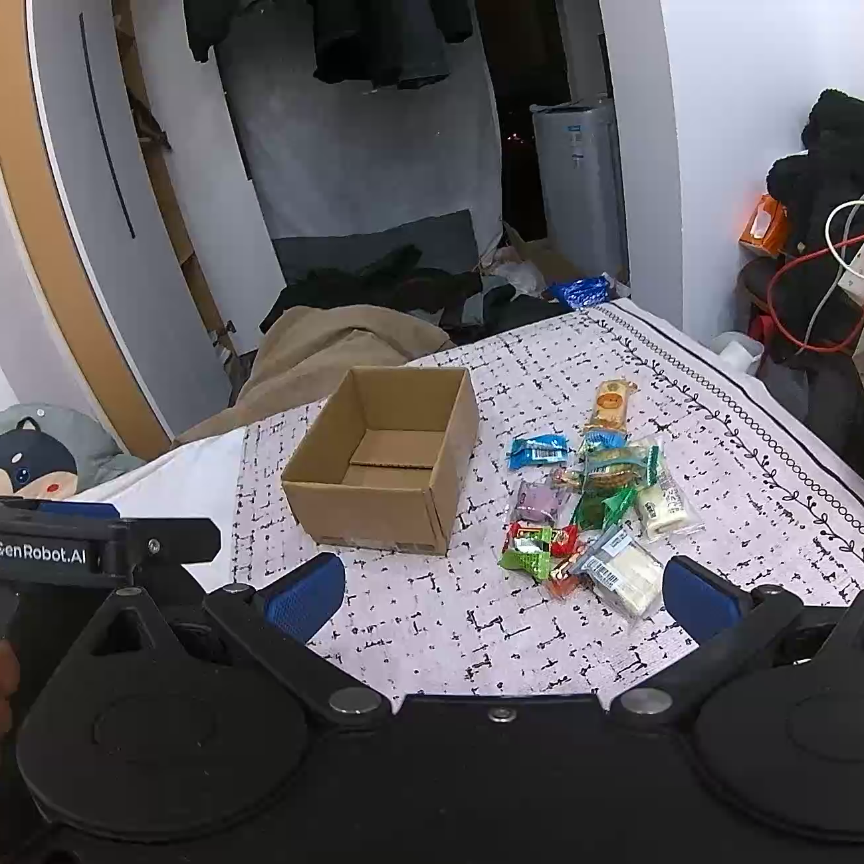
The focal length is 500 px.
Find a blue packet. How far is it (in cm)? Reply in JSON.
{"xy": [538, 451], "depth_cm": 52.1}
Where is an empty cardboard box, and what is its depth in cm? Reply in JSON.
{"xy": [382, 465], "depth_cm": 55.8}
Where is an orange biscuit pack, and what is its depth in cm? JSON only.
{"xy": [610, 403], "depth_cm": 55.6}
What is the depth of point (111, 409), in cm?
91.0
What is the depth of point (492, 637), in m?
0.38
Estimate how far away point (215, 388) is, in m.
1.45
